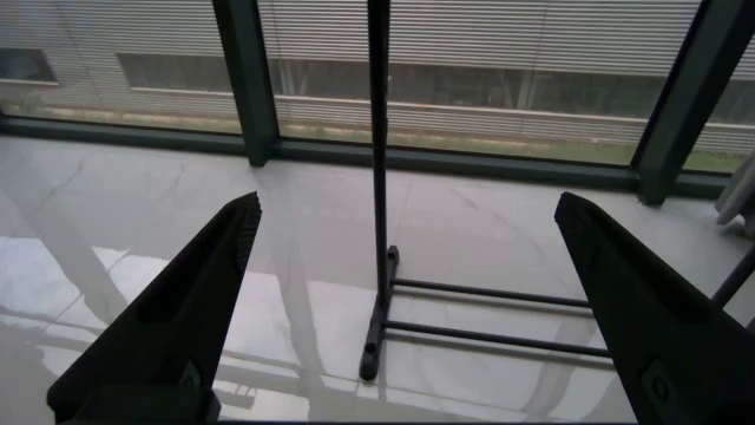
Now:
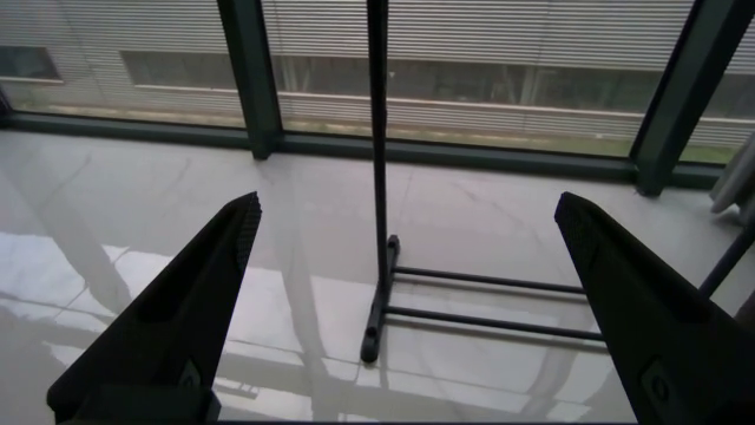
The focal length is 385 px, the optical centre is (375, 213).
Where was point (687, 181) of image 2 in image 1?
[691, 190]
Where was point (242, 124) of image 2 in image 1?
[238, 129]
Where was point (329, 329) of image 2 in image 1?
[326, 343]
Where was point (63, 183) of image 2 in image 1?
[56, 188]
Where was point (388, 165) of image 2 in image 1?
[388, 171]
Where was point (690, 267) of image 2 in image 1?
[698, 277]
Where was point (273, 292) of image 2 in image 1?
[268, 303]
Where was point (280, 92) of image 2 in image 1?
[276, 96]
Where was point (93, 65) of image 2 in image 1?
[88, 68]
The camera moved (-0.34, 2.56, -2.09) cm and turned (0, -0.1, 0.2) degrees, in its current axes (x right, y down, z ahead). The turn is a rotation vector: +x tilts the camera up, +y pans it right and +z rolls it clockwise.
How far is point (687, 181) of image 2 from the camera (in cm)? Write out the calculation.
Match in image 1: (691, 190)
Lens distortion: small
Without the rotation = (691, 190) rotated by (0, 0.1, -0.2) degrees = (692, 189)
Disparity in y = 189 − 181 = 8 px, too small to triangulate
Depth ≈ 133.8 cm
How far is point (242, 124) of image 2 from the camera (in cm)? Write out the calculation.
Match in image 1: (238, 129)
Lens distortion: small
Without the rotation = (238, 129) rotated by (0, 0.1, -0.2) degrees = (238, 130)
Disparity in y = 130 − 124 = 6 px, too small to triangulate
Depth ≈ 161.2 cm
